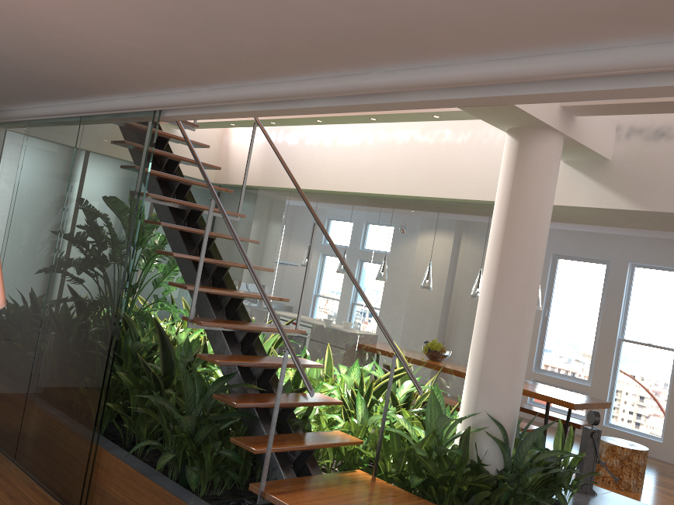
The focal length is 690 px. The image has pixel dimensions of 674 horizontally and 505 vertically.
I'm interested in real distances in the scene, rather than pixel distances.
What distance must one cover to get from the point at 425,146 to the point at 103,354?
2.93 metres

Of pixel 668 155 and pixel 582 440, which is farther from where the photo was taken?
pixel 582 440

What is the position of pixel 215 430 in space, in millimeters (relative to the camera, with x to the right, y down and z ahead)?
(-628, 923, 3578)

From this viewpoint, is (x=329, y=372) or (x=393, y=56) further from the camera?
(x=329, y=372)

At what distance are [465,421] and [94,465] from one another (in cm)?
209

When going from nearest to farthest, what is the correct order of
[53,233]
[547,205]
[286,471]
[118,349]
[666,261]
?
[286,471] → [547,205] → [53,233] → [118,349] → [666,261]

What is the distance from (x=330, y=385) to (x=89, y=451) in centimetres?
182

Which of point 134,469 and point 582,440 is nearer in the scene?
point 134,469

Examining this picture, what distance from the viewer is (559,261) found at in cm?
969

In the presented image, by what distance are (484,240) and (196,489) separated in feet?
8.97

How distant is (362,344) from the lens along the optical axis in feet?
19.1

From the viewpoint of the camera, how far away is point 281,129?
22.1 ft

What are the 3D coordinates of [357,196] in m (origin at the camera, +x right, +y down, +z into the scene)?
(0.18, -0.50, 6.09)

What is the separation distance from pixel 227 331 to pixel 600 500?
276 cm

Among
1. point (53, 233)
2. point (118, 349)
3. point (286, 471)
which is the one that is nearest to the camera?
point (286, 471)

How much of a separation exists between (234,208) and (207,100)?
159 inches

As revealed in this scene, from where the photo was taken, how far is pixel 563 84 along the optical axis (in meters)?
2.19

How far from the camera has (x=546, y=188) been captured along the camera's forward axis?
12.8 feet

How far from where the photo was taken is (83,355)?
13.1 feet

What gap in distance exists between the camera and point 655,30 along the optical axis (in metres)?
1.79

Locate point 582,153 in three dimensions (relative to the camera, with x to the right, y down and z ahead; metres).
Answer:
(1.54, -0.62, 4.32)

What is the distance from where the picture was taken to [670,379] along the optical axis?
846 cm

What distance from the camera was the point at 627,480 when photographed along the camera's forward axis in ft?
21.4
